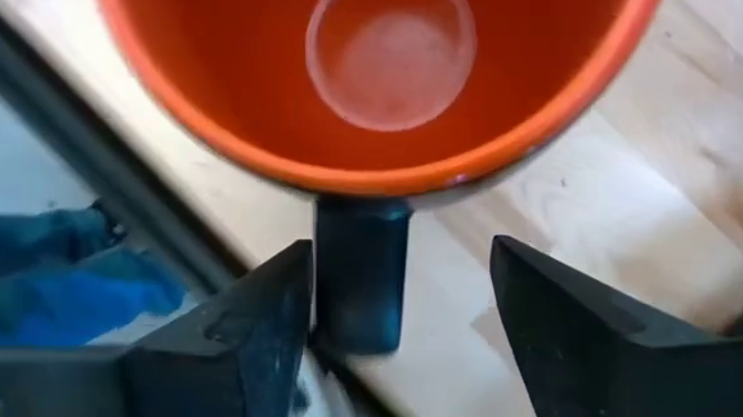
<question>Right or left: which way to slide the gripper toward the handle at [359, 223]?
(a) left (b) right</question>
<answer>a</answer>
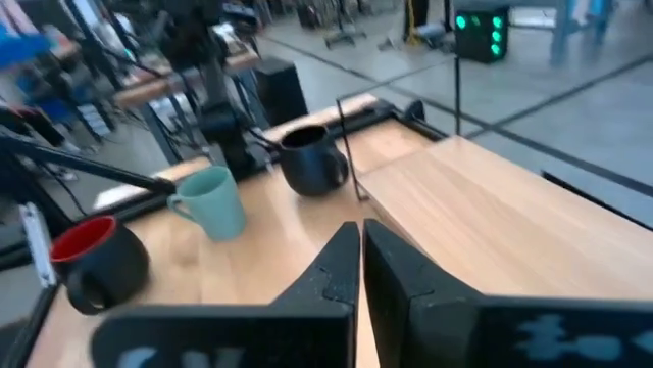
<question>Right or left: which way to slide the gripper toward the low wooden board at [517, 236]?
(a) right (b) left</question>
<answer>a</answer>
